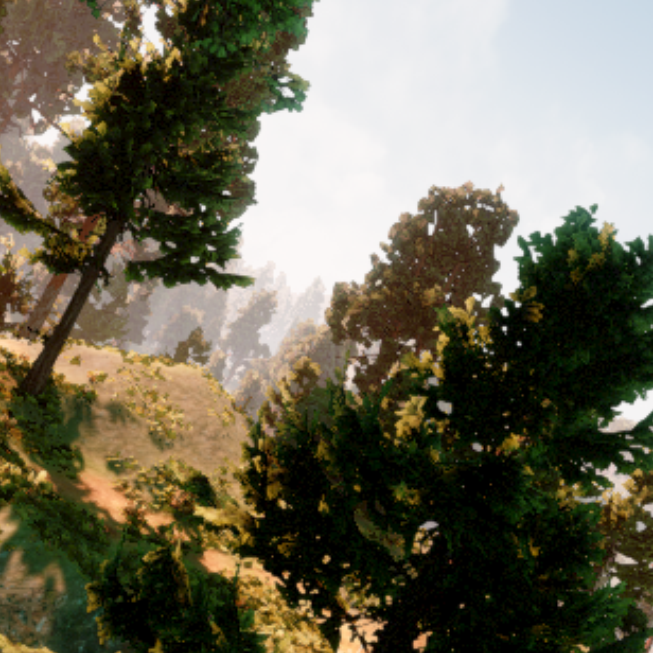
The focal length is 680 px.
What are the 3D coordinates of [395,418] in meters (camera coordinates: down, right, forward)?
(3.25, 2.41, 22.91)

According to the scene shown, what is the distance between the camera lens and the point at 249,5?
1125cm

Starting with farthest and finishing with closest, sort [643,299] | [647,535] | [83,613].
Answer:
[647,535]
[83,613]
[643,299]

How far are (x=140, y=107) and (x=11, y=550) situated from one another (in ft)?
31.1

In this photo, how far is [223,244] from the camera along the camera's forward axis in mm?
18564

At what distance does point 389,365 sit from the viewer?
42429 mm

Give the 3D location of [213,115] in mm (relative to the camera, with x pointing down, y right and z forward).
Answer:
(-4992, -2677, 17315)

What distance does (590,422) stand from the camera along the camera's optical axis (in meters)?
4.43

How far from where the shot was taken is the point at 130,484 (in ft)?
54.5

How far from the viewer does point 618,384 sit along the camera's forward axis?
3.49 metres

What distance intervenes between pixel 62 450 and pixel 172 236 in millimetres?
5817

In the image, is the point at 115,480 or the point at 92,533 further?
the point at 115,480

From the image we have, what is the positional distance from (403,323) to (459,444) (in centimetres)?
3756

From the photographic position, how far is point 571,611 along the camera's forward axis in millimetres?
3872

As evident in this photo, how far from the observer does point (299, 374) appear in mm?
45923

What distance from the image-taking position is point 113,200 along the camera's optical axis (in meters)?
15.1

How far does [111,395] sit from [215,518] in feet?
54.7

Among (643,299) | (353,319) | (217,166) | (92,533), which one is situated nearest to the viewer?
(643,299)

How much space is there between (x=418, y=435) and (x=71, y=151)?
43.3ft

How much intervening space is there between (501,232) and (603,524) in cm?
2099

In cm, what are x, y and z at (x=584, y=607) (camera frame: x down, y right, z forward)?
(170, 155, 383)

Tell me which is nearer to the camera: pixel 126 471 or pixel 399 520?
pixel 399 520

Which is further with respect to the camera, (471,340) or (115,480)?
(115,480)
